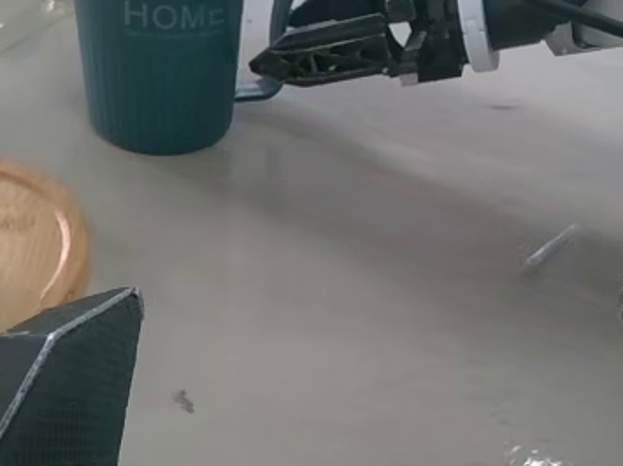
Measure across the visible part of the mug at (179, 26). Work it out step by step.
Actual span ≈ 9.5 cm
Edges: (80, 39), (289, 13)
Span in pixels = sqrt((289 - 80)^2 + (39 - 13)^2) = 211 px
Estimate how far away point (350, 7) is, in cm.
31.7
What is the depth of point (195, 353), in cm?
23.9
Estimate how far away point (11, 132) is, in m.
0.322
